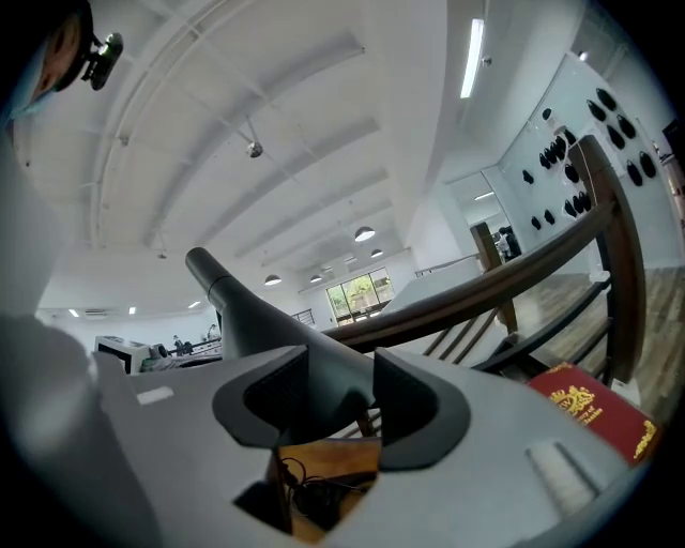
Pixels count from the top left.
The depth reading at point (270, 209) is 4.09 m.
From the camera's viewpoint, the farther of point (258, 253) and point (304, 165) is point (258, 253).
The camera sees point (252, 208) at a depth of 3.77 m.
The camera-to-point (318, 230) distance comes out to 5.70 m.
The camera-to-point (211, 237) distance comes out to 4.12 m.
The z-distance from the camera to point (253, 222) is 4.31 m.
